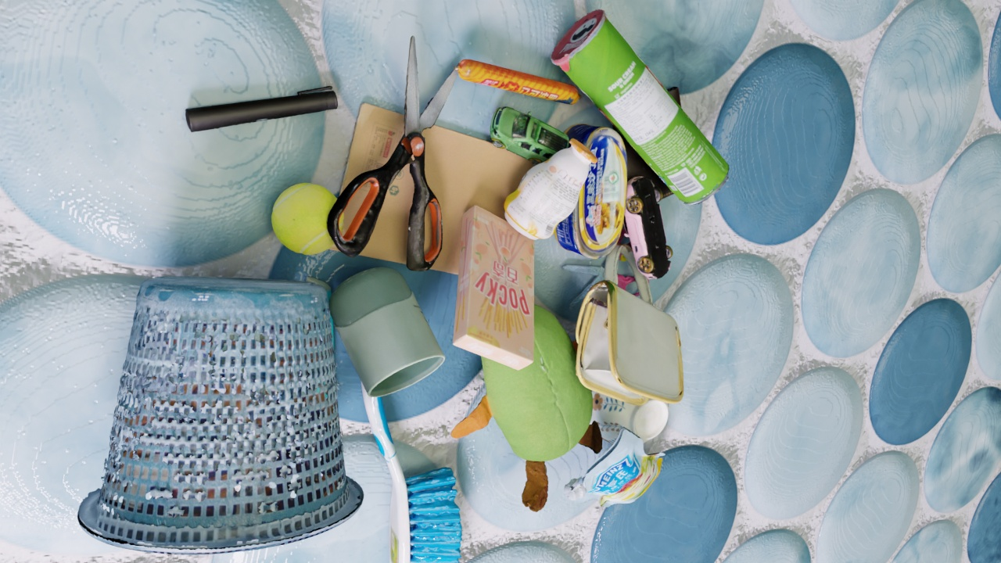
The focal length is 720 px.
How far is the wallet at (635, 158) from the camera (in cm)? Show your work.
Edge pixels: (669, 88), (658, 200)
Physical size ~ 13.4 cm
Size in the image = sqrt((669 - 658)**2 + (200 - 88)**2) = 113 px
Depth = focal length * physical size / size in the image = 720 * 13.4 / 113 = 85.4 cm
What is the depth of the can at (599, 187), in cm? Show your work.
Edge pixels: (601, 126), (587, 257)
Physical size ~ 14.8 cm
Size in the image = sqrt((601 - 587)**2 + (257 - 126)**2) = 132 px
Depth = focal length * physical size / size in the image = 720 * 14.8 / 132 = 80.7 cm
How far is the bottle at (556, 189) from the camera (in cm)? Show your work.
Edge pixels: (587, 148), (516, 230)
Physical size ~ 11.4 cm
Size in the image = sqrt((587 - 516)**2 + (230 - 148)**2) = 108 px
Depth = focal length * physical size / size in the image = 720 * 11.4 / 108 = 76.0 cm
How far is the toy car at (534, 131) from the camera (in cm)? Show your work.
Edge pixels: (494, 113), (569, 146)
Physical size ~ 8.7 cm
Size in the image = sqrt((569 - 494)**2 + (146 - 113)**2) = 82 px
Depth = focal length * physical size / size in the image = 720 * 8.7 / 82 = 76.4 cm
